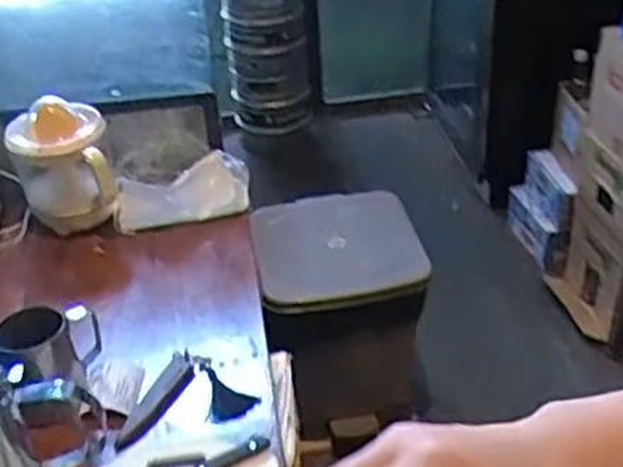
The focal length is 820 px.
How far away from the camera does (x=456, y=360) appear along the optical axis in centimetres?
202.9

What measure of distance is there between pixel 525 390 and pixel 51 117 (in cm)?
135.0

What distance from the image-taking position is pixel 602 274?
210.0 cm

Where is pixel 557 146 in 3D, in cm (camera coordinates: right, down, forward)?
(71.2, -25.0, 234.6)

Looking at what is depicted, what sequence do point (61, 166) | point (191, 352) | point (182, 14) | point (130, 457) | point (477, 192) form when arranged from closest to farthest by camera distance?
point (130, 457) < point (191, 352) < point (61, 166) < point (182, 14) < point (477, 192)

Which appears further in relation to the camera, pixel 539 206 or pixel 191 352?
pixel 539 206

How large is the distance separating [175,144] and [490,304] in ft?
3.53

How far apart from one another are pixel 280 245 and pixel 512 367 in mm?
758

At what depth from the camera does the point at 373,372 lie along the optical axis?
5.738 ft

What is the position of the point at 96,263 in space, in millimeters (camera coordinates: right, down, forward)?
(-318, 45, 1221)

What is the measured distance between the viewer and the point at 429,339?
2018 mm

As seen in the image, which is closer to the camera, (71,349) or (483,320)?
(71,349)

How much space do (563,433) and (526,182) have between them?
2169mm

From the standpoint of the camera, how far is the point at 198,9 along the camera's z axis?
1653 mm

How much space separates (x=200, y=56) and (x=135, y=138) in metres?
0.26

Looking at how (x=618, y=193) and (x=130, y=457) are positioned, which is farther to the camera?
(x=618, y=193)

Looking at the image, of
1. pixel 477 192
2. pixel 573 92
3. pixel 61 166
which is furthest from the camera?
pixel 477 192

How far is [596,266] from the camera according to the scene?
6.983ft

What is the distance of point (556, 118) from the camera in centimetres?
226.9

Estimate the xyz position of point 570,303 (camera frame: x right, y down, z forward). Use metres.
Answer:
(0.738, 0.198, 2.309)

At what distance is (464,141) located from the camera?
2834 mm

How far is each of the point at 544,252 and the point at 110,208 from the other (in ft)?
4.77

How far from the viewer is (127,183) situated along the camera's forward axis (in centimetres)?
124.9
